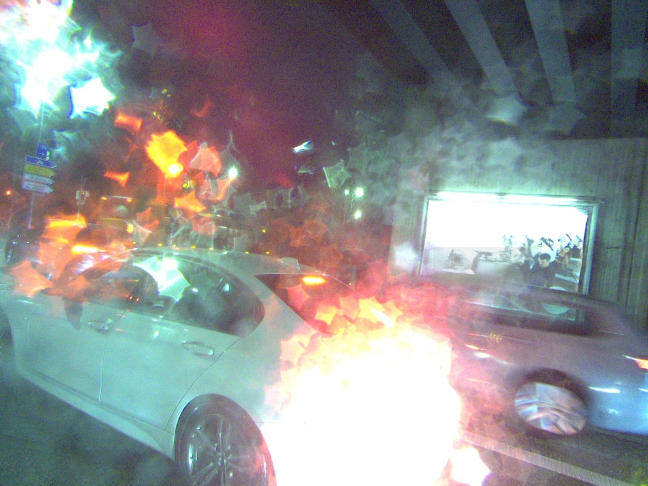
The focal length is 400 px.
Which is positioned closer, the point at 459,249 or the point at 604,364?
the point at 604,364

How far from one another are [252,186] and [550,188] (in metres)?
21.9

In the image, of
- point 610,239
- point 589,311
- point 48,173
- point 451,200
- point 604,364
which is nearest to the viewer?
point 604,364

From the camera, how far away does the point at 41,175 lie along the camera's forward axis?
2391 centimetres

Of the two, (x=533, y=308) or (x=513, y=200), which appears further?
(x=513, y=200)

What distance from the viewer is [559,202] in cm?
960

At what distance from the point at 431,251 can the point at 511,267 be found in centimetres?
195

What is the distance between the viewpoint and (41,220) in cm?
4289

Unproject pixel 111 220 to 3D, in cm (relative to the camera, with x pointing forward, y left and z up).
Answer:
(2273, 1241, 129)

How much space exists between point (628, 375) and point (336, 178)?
115 ft

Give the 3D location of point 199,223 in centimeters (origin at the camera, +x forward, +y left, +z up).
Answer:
(2919, 928, 137)

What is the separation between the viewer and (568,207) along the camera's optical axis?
9551 millimetres

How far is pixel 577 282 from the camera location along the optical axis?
9379 millimetres

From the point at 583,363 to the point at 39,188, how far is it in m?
28.6

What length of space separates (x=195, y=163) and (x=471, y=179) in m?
57.4

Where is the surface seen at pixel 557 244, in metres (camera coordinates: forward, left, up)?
(9.61, -5.43, -0.04)

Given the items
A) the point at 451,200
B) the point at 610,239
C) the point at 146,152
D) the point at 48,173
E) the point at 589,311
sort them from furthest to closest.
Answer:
the point at 146,152
the point at 48,173
the point at 451,200
the point at 610,239
the point at 589,311

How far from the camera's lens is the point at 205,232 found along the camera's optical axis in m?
29.9

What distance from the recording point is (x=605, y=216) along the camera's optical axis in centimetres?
934

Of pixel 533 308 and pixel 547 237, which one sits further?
pixel 547 237

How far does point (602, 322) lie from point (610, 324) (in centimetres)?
7

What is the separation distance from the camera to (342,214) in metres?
38.0

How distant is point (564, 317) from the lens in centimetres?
424
